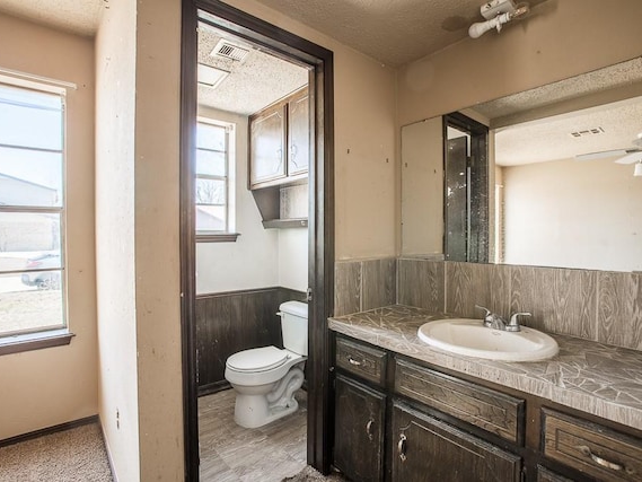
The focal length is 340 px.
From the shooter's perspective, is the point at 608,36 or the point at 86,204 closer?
the point at 608,36

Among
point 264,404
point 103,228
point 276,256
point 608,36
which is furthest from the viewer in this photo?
point 276,256

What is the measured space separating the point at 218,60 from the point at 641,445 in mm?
2446

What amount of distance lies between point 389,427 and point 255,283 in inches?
71.5

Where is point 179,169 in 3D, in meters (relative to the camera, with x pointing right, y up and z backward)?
(-0.56, 0.28, -1.32)

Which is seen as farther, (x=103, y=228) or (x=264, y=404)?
(x=264, y=404)

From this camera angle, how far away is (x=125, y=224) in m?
1.32

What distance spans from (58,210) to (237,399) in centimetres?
173

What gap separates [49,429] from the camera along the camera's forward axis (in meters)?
2.04

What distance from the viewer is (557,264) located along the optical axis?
157 cm

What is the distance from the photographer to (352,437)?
1.69 meters

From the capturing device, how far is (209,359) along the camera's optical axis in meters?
2.78

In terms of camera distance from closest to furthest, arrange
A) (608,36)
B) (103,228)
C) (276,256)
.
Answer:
(608,36) < (103,228) < (276,256)

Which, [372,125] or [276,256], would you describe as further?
[276,256]

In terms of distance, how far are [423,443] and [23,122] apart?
2799mm

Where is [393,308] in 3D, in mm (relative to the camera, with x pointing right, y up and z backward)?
(430, -408, -2056)

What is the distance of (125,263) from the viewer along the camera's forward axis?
4.38ft

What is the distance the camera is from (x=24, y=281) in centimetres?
202

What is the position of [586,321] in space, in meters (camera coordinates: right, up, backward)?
(1.12, -0.34, -1.48)

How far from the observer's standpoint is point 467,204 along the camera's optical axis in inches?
74.4

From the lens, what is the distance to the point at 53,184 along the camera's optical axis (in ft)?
6.87

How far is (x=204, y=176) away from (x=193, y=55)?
5.40ft

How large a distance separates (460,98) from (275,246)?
194 centimetres
